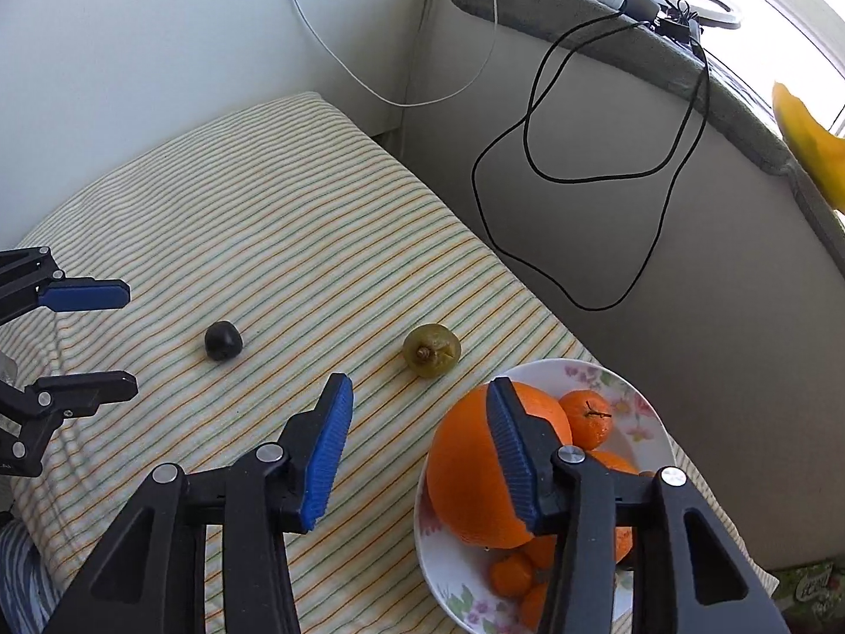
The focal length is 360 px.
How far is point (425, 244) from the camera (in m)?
0.271
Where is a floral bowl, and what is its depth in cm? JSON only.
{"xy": [454, 567], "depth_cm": 14.3}
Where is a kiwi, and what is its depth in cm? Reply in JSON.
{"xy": [431, 347], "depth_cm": 19.9}
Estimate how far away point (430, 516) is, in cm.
15.2
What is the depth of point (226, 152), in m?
0.295
